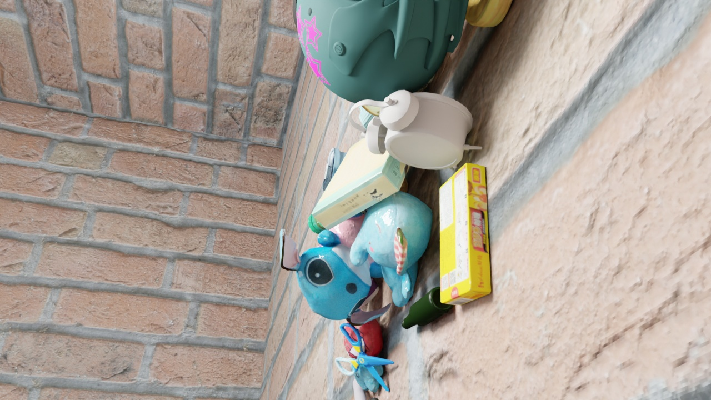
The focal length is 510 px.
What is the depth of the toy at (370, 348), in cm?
84.8
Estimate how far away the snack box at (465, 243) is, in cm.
59.1
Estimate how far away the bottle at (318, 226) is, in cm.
89.2
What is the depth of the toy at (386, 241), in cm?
73.9
